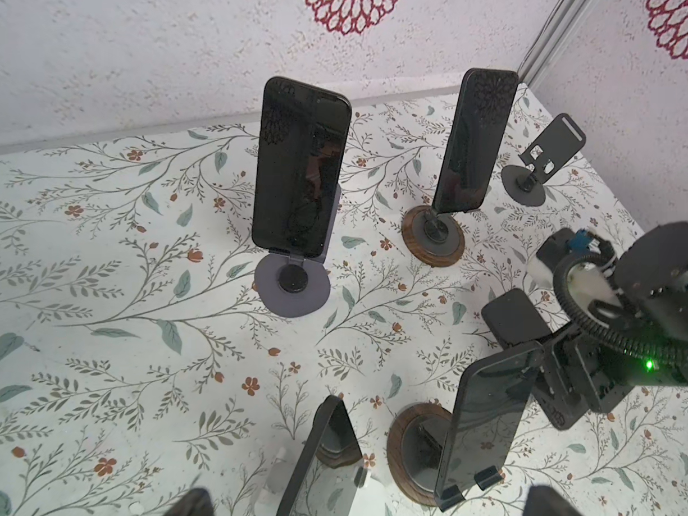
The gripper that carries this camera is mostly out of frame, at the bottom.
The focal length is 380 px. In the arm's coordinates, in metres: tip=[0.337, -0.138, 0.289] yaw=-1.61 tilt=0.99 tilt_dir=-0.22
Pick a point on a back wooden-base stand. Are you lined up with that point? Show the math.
Back wooden-base stand: pixel (434, 239)
Going straight down, the gripper lands at: (307, 514)
Offset right in the image ≈ 0.163 m
Offset up in the image ≈ 0.306 m
Image right, in the arm's axes = (cos(yaw), sin(yaw)) = (cos(-1.61), sin(-1.61)) = (-0.039, -0.999)
Image up, in the arm's axes = (-sin(yaw), cos(yaw)) = (0.999, -0.039)
Move = offset right × image right + offset up × image up = 0.163 × (-0.039, -0.999) + 0.306 × (0.999, -0.039) = (0.299, -0.175) m
New position = tip + move = (0.337, -0.138) + (0.299, -0.175) = (0.636, -0.313) m
Distance to move = √(0.299² + (-0.175)²) = 0.346 m
Lined up (within 0.02 m)? 0.346 ≥ 0.02, so no
